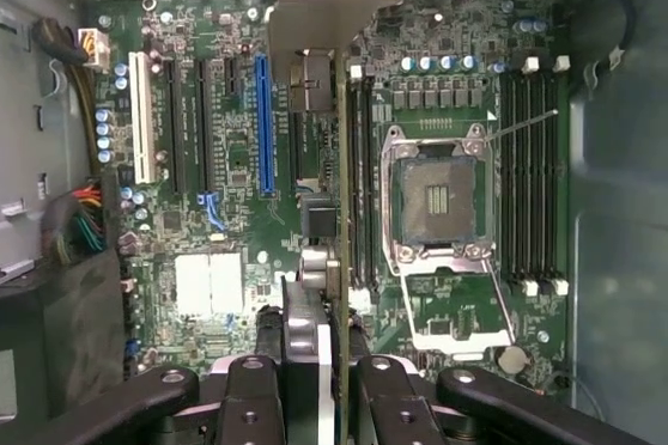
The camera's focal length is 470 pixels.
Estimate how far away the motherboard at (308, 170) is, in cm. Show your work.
True span ≈ 30.5 cm
Edge pixels: (117, 173), (565, 168)
Span in the image = √((565 - 117)² + (173 - 168)²) = 448 px
Distance from the camera = focal length · true span / span in the image = 470 · 30.5 / 448 = 32.0 cm
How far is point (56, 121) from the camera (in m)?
0.284
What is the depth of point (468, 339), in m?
0.283
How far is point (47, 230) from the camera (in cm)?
25.9
